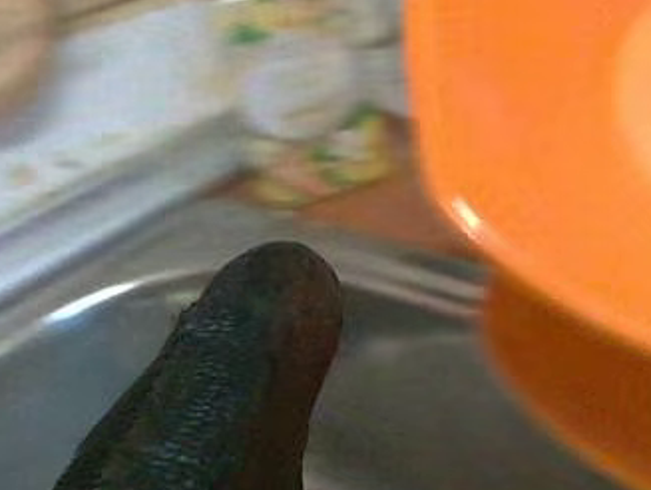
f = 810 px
[request] Now find how far the spot at [132, 331] is from the spot at [194, 359]. Report lengths in m. Round it. Answer in a sentence.
[reply] Going straight from the spot at [194, 359] to the spot at [132, 331] covers 0.36 m.
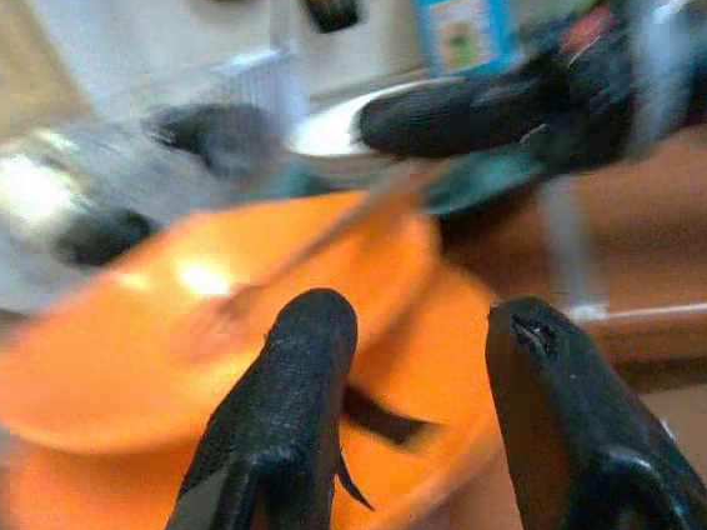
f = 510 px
[request] Now find how far the spot at [404, 431] is from the spot at [422, 111]. Report lengths in m. Round it. Answer in a sentence.
[reply] Going straight from the spot at [422, 111] to the spot at [404, 431] covers 0.13 m.
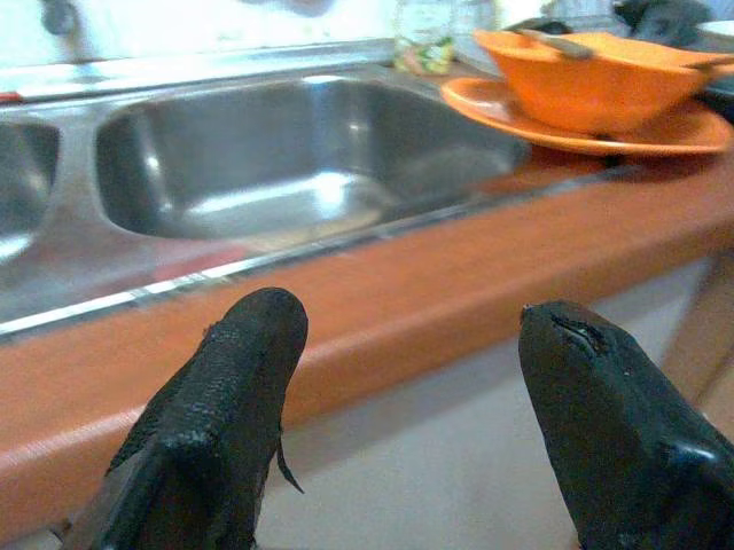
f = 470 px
[request] Now find how far the spot at [401, 353] is from the spot at [132, 111]. Report lengths in m. Round it. Answer in a sentence.
[reply] Going straight from the spot at [132, 111] to the spot at [401, 353] covers 0.47 m.
